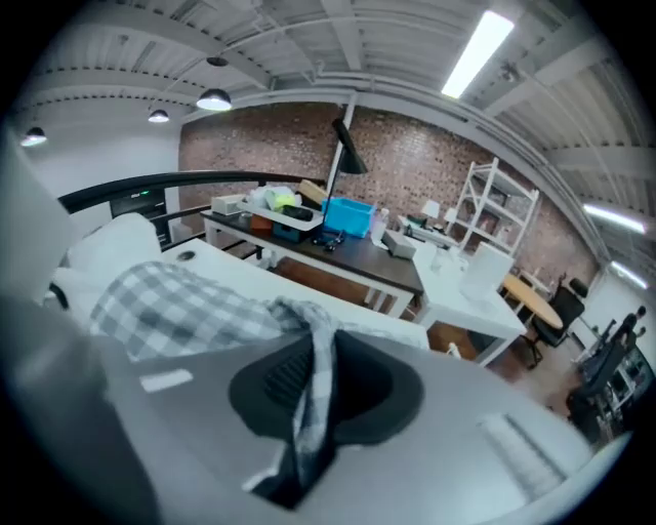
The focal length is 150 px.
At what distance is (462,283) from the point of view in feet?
1.80

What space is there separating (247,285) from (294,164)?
9.649ft

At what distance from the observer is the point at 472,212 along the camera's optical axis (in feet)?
6.45

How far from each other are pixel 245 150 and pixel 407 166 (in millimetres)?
3321

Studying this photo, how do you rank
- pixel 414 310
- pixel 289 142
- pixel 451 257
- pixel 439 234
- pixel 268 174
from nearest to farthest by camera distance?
1. pixel 451 257
2. pixel 268 174
3. pixel 414 310
4. pixel 439 234
5. pixel 289 142

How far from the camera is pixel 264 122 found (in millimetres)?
2430

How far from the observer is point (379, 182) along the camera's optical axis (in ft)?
7.64

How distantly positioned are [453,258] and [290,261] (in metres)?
1.67

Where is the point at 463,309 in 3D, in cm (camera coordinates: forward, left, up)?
(45.1, -49.3, -19.6)

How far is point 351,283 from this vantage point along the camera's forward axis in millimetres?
1773

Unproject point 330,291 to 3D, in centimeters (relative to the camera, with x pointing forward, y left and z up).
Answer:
(158.4, 0.2, -36.9)

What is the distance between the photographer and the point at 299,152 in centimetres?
250.9

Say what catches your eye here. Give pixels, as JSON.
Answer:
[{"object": "checked pillowcase", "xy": [189, 298]}]

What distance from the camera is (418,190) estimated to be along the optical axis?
2187 millimetres

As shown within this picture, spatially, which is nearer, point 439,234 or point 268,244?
point 268,244

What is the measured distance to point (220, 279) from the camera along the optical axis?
1.126 ft

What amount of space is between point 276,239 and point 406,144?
8.477 ft

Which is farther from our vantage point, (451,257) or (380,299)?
(380,299)
